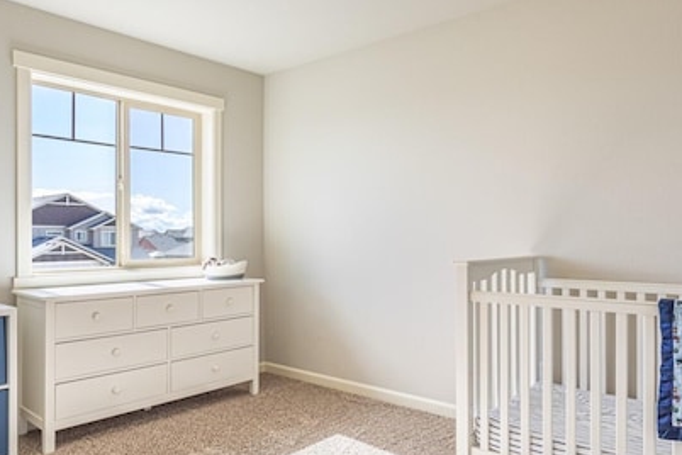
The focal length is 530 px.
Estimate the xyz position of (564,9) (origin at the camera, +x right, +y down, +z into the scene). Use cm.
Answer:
(112, -109, 256)

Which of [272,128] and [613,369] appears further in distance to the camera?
[272,128]

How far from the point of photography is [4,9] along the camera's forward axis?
2.92 meters

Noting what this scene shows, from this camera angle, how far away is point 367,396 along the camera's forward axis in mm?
3378

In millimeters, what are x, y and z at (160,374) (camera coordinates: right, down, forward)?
(-1000, 824, 3030)

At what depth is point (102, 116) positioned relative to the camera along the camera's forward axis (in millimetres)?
3408

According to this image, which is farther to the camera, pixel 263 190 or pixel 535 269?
pixel 263 190

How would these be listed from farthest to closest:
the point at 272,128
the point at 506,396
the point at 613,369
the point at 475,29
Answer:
the point at 272,128
the point at 475,29
the point at 613,369
the point at 506,396

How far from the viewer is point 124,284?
3316 mm

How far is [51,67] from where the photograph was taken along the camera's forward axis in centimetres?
305

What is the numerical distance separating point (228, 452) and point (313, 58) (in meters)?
2.54

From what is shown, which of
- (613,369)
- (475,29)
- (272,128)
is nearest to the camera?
(613,369)

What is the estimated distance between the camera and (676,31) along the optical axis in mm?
2223

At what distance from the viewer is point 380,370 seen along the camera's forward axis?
3331 mm

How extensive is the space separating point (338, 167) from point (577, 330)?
6.08 feet

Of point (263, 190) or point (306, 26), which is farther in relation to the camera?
point (263, 190)

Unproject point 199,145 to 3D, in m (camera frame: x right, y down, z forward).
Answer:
(-1.00, -0.59, 3.88)

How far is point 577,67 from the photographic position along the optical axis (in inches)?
98.7

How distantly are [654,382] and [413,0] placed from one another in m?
2.14

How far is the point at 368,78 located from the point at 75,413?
2494 millimetres

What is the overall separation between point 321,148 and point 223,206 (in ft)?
2.72

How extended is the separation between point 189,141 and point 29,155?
106 cm

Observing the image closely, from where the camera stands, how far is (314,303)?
3.74m
